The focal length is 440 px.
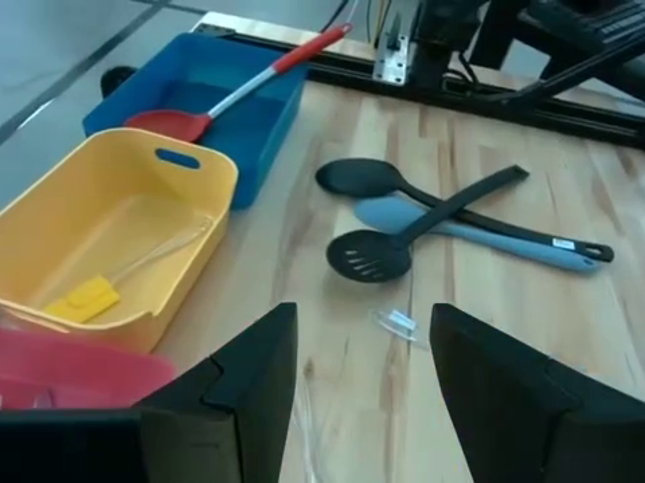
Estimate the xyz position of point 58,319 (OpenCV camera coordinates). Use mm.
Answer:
(-172, 51, 282)

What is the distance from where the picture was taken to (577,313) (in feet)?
1.43

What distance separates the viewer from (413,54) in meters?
0.68

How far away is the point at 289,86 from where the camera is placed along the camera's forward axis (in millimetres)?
608

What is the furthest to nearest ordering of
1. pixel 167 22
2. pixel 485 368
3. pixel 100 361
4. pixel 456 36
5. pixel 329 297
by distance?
pixel 167 22
pixel 456 36
pixel 329 297
pixel 100 361
pixel 485 368

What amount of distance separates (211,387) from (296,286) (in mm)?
353

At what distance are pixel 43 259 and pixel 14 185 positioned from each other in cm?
157.0

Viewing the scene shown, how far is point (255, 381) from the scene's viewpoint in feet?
0.22

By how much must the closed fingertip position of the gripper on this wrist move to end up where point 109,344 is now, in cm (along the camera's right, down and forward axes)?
(-15.8, 5.1, 19.0)

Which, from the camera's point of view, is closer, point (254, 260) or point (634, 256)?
point (254, 260)

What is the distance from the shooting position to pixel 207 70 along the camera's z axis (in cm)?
62.8

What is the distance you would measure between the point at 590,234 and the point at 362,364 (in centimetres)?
34.8

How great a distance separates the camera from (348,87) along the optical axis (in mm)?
682

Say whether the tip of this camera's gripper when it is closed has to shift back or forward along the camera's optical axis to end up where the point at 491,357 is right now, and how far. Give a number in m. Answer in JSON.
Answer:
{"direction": "back", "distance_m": 0.034}

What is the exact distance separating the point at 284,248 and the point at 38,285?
0.22m

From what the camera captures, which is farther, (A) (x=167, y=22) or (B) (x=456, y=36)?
(A) (x=167, y=22)

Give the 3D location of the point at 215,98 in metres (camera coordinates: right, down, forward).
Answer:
(-0.150, -0.201, 0.615)

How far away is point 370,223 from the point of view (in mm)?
483

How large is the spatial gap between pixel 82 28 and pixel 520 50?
8.240 feet

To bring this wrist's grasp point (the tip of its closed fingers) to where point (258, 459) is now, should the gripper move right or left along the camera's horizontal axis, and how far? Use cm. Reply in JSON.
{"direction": "left", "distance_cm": 2.1}

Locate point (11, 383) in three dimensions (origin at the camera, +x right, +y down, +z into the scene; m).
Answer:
(-0.232, 0.106, 0.322)

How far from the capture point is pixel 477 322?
0.307ft

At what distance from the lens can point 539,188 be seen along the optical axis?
570 mm

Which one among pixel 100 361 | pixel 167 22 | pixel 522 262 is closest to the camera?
pixel 100 361

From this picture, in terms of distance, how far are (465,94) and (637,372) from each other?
456mm

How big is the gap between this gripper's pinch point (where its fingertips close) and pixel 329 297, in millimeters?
305

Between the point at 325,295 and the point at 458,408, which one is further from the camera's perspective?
the point at 325,295
